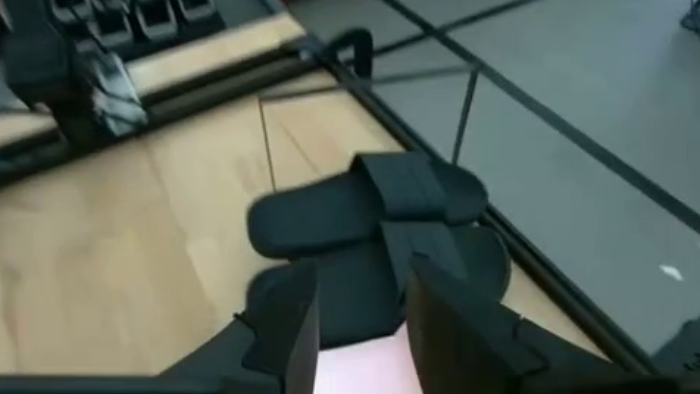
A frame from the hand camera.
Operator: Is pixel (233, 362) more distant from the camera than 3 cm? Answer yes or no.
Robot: Yes
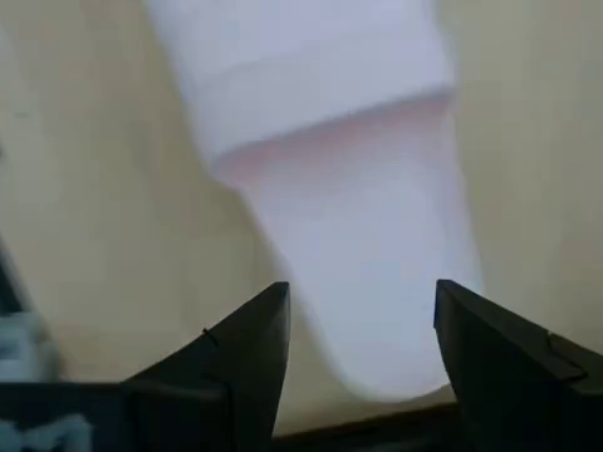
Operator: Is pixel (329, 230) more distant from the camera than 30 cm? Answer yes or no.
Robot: No
